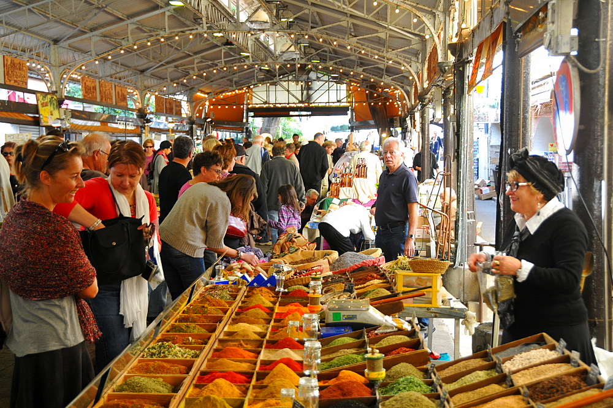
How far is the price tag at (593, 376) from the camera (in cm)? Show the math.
Opposite edges: (596, 365), (588, 385)
True span ≈ 7.5 cm
Apparent span = √((596 − 588)² + (385 − 365)²) = 22 px
Focal length ≈ 570 px
Distance from the camera = focal length × true span ÷ apparent span = 570 × 7.5 ÷ 22 = 194.3 cm
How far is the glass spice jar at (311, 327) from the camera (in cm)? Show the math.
Opposite edges: (310, 313), (310, 340)
True span ≈ 13.7 cm
Apparent span = 340 − 313 = 27 px
Distance from the camera = focal length × true span ÷ apparent span = 570 × 13.7 ÷ 27 = 289.2 cm
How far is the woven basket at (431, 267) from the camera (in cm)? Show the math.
Opposite edges: (408, 262), (449, 265)
True span ≈ 25.7 cm
Apparent span = √((449 − 408)² + (265 − 262)²) = 41 px
Distance from the camera = focal length × true span ÷ apparent span = 570 × 25.7 ÷ 41 = 357.3 cm
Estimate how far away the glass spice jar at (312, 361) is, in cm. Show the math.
Opposite edges: (314, 340), (312, 376)
True span ≈ 15.4 cm
Apparent span = √((314 − 312)² + (376 − 340)²) = 36 px
Distance from the camera = focal length × true span ÷ apparent span = 570 × 15.4 ÷ 36 = 243.8 cm
